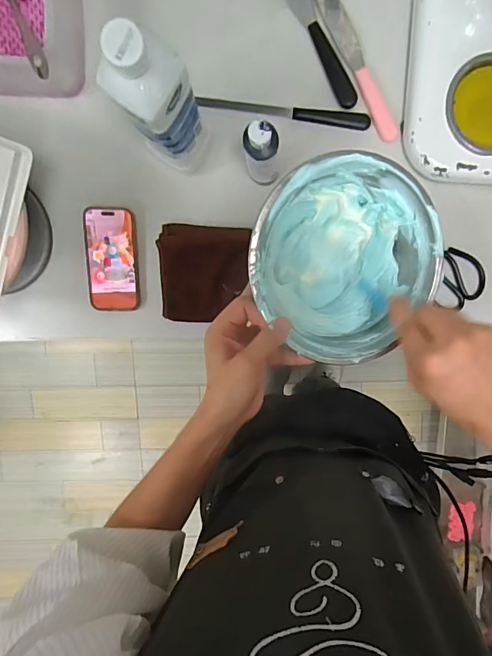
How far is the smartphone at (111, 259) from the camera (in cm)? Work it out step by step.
Edges: (108, 208), (114, 311)
True size across the line of sight ≈ 15.8 cm
Size in pixels = √((114 − 108)² + (311 − 208)²) = 103 px
Focal length ≈ 410 px
Distance = focal length × true size / size in pixels = 410 × 15.8 / 103 = 62.9 cm
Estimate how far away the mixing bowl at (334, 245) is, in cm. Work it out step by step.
Edges: (345, 151), (345, 365)
True size across the line of sight ≈ 21.6 cm
Size in pixels = 365 − 151 = 214 px
Distance = focal length × true size / size in pixels = 410 × 21.6 / 214 = 41.4 cm
